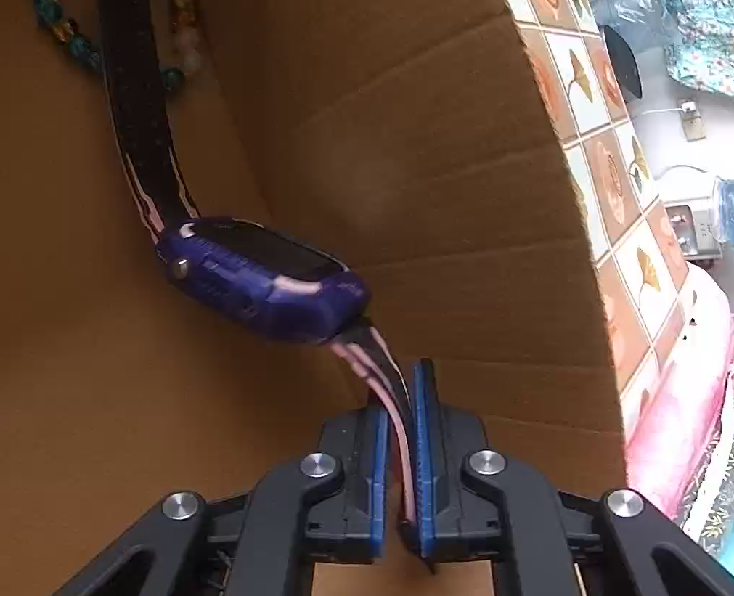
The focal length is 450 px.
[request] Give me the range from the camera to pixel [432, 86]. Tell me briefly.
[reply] Somewhere near 111 millimeters.
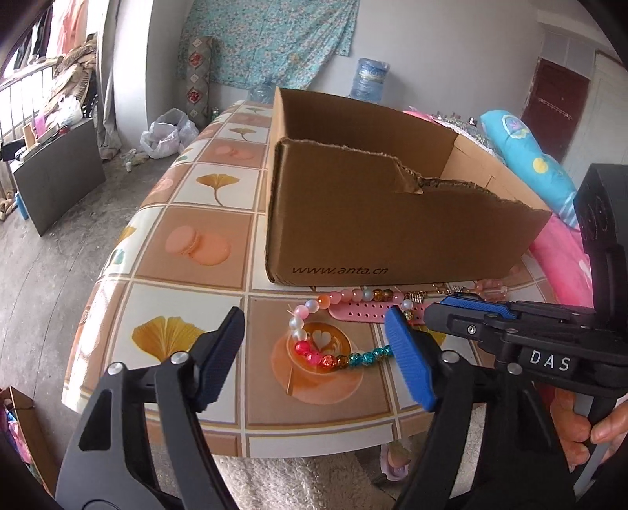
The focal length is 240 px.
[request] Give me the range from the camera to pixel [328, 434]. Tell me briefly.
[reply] Somewhere near 128 millimeters.
